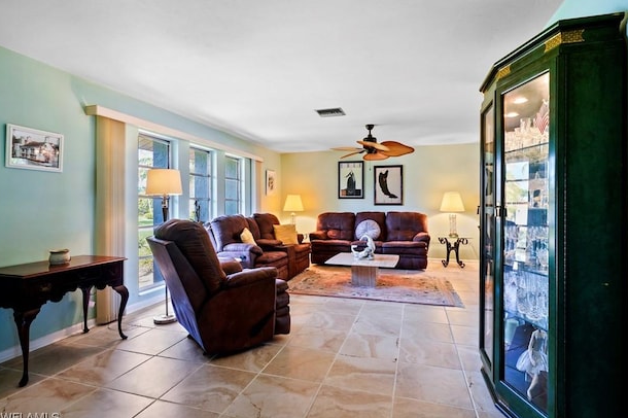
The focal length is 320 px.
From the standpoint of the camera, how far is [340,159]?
23.5 ft

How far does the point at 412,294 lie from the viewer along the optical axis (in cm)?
413

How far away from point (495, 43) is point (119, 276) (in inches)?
146

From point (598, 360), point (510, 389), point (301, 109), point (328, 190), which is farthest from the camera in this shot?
point (328, 190)

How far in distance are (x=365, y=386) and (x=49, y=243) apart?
9.55ft

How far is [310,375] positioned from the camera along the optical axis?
87.2 inches

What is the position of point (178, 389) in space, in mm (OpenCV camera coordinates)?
(-871, 1163, 2057)

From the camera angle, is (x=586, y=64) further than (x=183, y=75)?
No

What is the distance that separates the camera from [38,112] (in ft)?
9.12

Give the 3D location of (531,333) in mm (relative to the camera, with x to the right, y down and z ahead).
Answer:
(1188, 677, 1722)

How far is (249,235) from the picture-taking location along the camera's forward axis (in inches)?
194

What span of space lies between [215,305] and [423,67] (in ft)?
8.86

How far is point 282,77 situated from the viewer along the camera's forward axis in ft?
10.2

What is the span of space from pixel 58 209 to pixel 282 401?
262 cm

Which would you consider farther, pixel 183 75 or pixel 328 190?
pixel 328 190

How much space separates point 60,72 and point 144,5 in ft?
5.23

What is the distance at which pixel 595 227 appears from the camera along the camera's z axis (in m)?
1.39

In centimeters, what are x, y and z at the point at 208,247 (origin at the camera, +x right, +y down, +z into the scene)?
(-81, 30, 244)

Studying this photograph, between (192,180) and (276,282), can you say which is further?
(192,180)

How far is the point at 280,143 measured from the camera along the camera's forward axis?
6.44 metres

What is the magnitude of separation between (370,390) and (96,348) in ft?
7.49

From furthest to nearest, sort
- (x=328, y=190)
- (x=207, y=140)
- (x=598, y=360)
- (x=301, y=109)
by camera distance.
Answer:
(x=328, y=190) → (x=207, y=140) → (x=301, y=109) → (x=598, y=360)

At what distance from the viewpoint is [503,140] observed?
1813mm
